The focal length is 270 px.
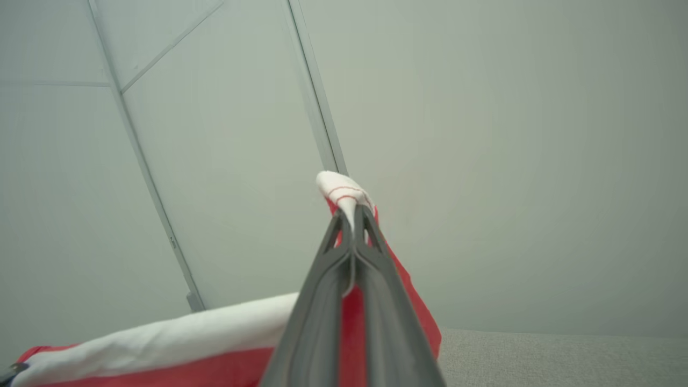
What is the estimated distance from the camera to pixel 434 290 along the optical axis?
26.30 inches

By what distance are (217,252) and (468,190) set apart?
942mm

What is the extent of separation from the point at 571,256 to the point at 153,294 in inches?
54.59

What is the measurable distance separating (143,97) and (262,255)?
2.564ft

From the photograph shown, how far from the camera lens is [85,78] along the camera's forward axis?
2.907ft

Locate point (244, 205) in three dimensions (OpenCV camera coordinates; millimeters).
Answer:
(-342, 47, 906)

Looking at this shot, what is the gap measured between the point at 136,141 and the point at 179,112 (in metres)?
0.330

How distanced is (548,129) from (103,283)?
56.63 inches

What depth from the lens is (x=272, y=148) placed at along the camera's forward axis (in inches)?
30.83

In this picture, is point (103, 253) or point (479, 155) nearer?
point (479, 155)

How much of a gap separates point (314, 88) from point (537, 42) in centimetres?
47.2

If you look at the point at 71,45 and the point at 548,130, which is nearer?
the point at 548,130

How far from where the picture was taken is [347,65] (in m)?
0.627

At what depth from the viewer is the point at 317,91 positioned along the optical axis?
0.678 meters

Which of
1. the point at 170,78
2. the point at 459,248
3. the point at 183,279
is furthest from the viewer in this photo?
the point at 183,279

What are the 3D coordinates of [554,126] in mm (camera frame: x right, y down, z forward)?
(382, -120, 475)

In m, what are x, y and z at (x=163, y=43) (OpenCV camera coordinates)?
(-0.603, -0.493, 0.858)

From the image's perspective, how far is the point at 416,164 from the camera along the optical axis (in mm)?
611

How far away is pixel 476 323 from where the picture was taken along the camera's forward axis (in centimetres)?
63.6

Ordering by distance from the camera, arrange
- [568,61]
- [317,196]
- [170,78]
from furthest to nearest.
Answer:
[170,78]
[317,196]
[568,61]

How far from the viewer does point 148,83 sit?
3.206ft

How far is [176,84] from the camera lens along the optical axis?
2.977 feet

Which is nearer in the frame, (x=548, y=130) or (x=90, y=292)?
(x=548, y=130)
